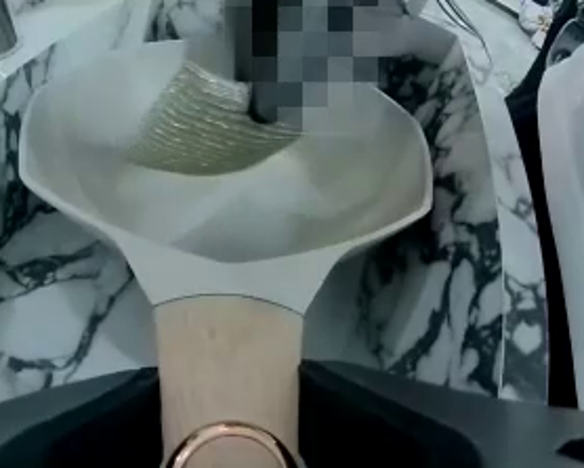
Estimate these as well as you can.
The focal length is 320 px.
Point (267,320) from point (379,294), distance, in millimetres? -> 157mm
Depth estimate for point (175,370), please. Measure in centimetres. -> 8.9cm
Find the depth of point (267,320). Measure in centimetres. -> 11.0cm
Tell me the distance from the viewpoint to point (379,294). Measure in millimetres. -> 246mm
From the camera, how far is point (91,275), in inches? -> 9.3in
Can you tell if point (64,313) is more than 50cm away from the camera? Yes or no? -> No
